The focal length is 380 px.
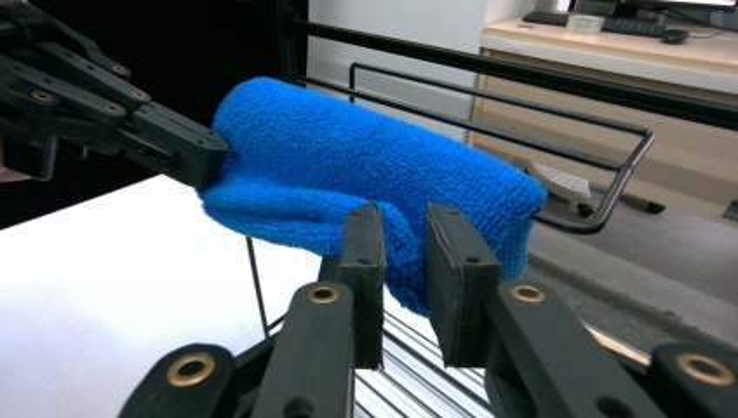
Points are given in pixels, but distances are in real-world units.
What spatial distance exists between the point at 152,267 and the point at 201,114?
1.244 m

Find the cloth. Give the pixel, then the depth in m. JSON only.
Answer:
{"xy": [366, 175], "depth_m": 0.154}

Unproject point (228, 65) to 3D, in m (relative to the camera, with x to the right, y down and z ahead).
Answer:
(-0.567, -0.583, 1.533)

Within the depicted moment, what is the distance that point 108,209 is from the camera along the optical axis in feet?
1.839

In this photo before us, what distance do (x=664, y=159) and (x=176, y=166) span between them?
1.348 m

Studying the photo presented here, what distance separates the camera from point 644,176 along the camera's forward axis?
1.162 meters

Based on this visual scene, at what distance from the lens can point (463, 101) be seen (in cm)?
140.9

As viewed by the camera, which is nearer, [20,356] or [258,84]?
[258,84]

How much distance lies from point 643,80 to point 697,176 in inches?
12.71

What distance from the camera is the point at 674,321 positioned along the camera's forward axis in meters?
1.193

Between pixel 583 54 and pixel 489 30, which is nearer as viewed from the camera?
pixel 583 54

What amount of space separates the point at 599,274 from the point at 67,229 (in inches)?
59.97

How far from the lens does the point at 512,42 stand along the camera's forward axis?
1203 millimetres

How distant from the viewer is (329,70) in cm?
179.4

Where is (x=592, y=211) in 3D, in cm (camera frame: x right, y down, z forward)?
(96.0, 1.3, 161.1)

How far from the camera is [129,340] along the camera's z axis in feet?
1.240

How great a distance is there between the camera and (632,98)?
0.811 meters

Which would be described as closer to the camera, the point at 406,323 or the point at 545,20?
the point at 406,323
